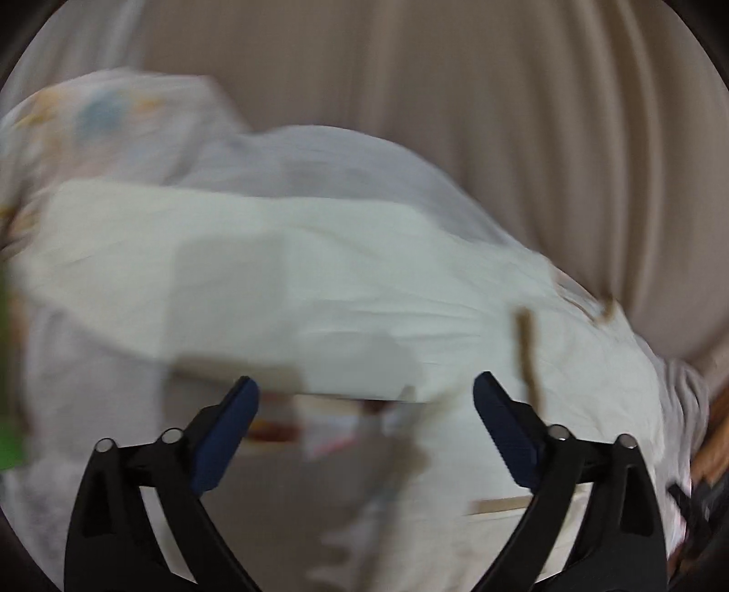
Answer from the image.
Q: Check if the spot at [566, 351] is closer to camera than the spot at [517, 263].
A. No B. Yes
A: B
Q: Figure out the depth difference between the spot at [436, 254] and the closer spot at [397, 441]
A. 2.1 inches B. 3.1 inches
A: B
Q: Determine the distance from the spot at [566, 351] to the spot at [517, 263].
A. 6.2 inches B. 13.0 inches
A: A
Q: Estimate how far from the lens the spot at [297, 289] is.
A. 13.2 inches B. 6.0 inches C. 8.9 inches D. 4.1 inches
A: C
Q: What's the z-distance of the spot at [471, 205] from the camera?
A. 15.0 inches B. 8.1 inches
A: A
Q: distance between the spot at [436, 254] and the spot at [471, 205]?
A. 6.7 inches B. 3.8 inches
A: A
